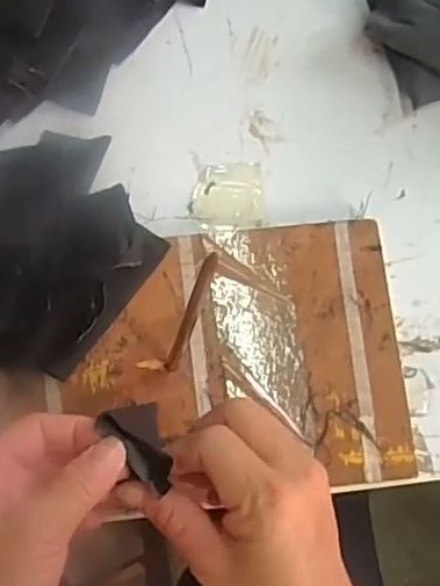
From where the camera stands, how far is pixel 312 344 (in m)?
0.459

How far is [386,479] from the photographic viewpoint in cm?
44.8

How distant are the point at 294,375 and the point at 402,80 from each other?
0.238m

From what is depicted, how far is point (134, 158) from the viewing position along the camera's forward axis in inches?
19.09

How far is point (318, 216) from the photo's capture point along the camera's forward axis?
19.47 inches

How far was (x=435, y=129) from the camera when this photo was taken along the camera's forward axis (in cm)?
52.6

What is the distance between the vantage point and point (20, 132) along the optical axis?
47.3 centimetres

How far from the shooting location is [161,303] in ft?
1.483

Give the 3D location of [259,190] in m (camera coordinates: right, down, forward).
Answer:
(0.026, -0.072, 0.494)

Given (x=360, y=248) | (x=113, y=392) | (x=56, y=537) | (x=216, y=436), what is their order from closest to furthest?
(x=56, y=537) < (x=216, y=436) < (x=113, y=392) < (x=360, y=248)

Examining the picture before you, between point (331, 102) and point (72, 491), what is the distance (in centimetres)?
36.6

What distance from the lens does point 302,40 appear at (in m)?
0.526

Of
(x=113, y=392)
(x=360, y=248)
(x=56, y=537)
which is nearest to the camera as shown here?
(x=56, y=537)

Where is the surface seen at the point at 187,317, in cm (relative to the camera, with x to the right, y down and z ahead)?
(-2.3, 1.7, 45.4)

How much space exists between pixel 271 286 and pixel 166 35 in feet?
0.678

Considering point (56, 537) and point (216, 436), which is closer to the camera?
point (56, 537)

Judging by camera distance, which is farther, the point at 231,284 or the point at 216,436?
the point at 231,284

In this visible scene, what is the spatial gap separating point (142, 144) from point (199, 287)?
0.379 ft

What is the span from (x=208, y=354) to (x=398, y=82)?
0.826 ft

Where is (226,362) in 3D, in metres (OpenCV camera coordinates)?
(0.003, 0.047, 0.448)

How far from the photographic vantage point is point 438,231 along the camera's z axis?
0.508 metres

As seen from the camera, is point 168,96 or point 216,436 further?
point 168,96

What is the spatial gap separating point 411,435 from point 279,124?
9.41 inches
